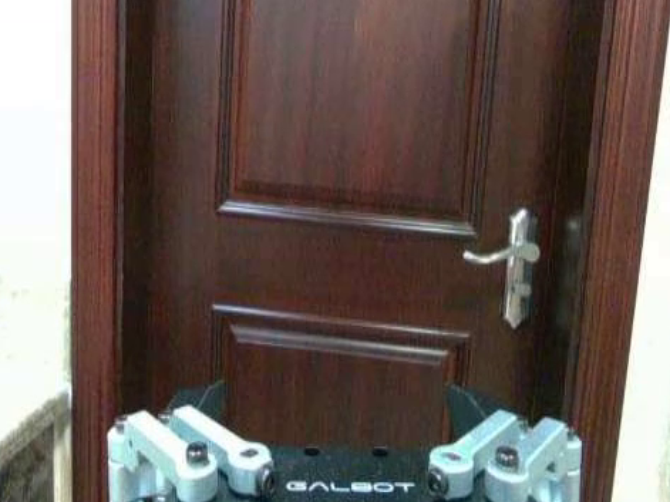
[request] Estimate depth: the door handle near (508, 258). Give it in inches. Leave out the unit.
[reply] 27.9
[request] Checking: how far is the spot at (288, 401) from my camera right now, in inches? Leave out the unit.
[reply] 29.9
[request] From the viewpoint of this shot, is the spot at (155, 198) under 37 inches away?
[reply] yes
